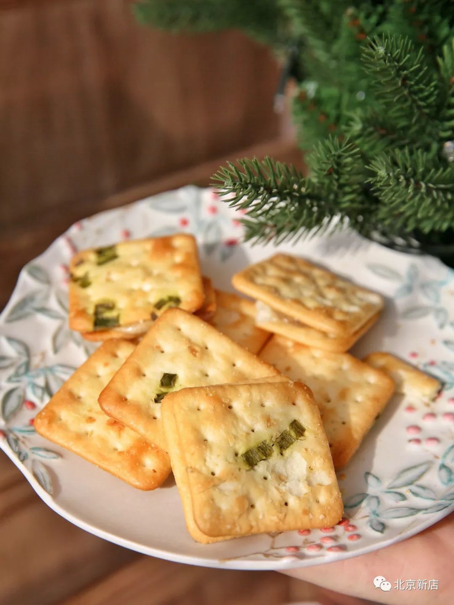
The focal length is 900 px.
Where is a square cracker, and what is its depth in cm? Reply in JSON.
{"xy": [178, 359], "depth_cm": 35.4}
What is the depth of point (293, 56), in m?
0.466
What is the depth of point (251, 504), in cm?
31.2
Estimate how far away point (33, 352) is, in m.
0.390
